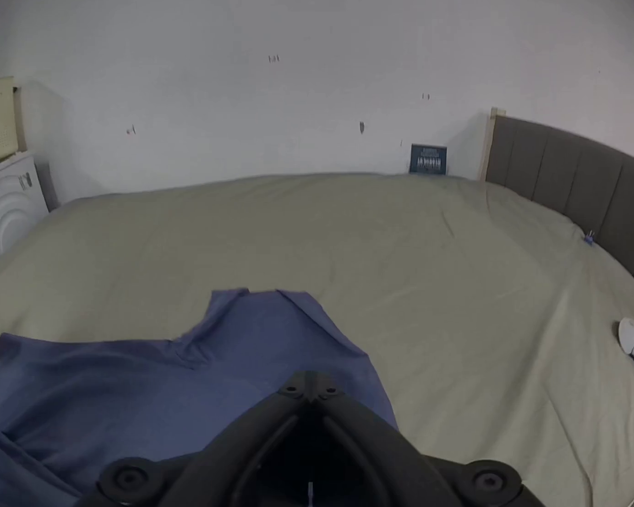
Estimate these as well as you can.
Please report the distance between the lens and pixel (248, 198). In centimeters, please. 71.5 cm
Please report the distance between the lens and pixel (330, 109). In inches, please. 35.9 in
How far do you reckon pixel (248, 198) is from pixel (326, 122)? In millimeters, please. 480 mm
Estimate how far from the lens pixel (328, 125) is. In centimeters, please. 94.4 cm
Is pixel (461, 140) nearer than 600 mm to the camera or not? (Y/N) N
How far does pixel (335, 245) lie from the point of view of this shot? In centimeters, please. 47.7 cm
